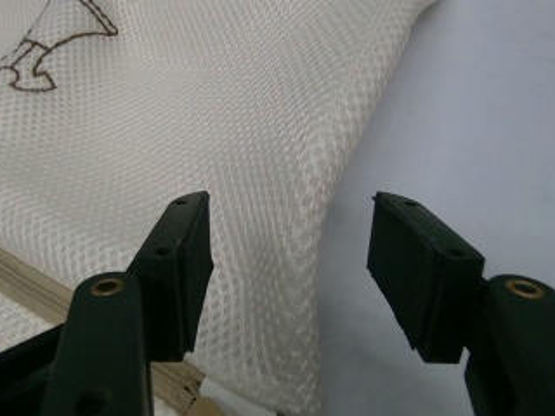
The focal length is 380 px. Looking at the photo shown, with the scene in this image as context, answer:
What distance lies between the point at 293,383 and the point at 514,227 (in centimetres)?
10.2

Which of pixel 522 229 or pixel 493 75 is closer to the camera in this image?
pixel 522 229

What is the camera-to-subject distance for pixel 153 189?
17.1cm

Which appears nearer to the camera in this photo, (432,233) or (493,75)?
(432,233)

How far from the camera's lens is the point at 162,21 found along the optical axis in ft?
0.713

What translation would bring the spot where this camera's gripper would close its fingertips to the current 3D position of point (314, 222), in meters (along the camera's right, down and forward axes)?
(0.008, -0.002, 0.002)

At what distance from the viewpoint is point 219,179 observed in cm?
16.7

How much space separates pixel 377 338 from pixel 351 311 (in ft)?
0.039

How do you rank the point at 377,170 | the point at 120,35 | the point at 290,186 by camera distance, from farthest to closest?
the point at 120,35 > the point at 377,170 > the point at 290,186

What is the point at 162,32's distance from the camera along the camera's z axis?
216 millimetres

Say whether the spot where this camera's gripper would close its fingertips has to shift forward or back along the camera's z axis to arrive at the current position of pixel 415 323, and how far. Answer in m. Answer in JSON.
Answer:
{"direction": "back", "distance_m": 0.033}

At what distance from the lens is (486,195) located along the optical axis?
150mm

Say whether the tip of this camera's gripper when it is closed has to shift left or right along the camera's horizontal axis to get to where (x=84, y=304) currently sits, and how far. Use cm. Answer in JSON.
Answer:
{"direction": "left", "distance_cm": 3.6}

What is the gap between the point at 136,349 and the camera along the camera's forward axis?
55 mm

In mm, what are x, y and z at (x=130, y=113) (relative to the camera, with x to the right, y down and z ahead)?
(-78, -50, 197)

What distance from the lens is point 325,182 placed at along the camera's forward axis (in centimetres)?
12.0

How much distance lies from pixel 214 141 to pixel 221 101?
25mm

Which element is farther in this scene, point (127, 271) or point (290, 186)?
point (290, 186)

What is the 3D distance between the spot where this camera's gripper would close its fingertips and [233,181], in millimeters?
58

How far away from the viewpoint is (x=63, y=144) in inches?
7.38

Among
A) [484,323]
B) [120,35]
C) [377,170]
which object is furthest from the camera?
[120,35]

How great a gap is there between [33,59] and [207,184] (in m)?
0.140

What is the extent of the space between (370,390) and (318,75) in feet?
0.414

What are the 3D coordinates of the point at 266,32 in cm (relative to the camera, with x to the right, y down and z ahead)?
(-0.6, -9.2, 19.7)

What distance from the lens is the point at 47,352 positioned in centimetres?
6.4

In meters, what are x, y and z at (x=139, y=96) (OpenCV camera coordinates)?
(-0.075, -0.061, 0.201)

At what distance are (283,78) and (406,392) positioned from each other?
0.138m
